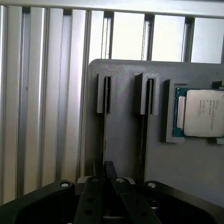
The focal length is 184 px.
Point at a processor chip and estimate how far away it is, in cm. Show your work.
Pixel: (205, 113)
Edge pixels: (203, 136), (207, 89)
Span in the image = √((207 − 203)² + (136 − 89)²) = 47 px
Actual span ≈ 4.3 cm
Distance from the camera = focal length × actual span / span in the image = 184 × 4.3 / 47 = 16.8 cm
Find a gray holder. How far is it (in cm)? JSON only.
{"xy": [200, 168], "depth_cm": 18.1}
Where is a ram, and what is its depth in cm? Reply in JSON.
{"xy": [103, 135], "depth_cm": 17.4}
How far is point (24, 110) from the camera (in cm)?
18.3
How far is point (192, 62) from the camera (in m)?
0.176
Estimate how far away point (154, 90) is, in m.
0.155
